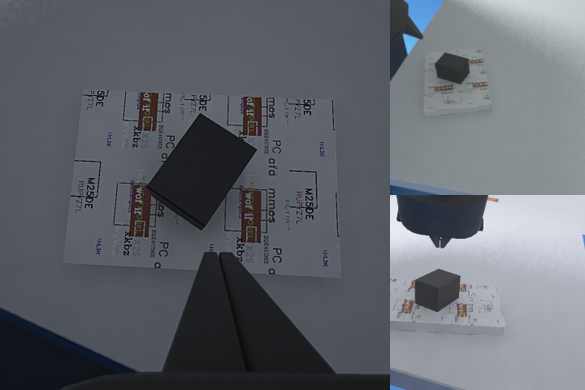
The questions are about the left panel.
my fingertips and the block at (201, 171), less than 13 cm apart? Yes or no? yes
